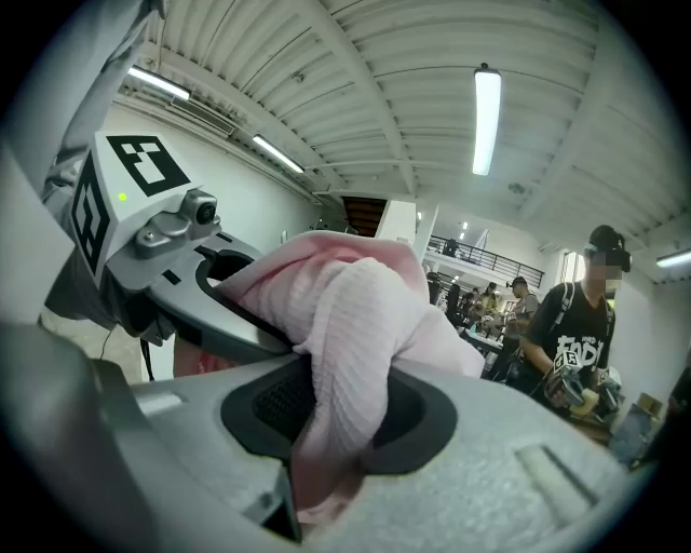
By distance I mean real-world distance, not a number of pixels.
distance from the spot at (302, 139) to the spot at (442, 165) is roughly 2.28 m
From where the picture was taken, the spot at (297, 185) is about 3.92 m away.
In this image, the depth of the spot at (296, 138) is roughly 2.27 m.
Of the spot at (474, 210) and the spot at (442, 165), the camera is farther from the spot at (474, 210).
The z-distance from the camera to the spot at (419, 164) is 2.07 m.
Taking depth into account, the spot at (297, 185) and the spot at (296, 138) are 1.69 m apart.
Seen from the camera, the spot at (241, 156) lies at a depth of 2.62 m.
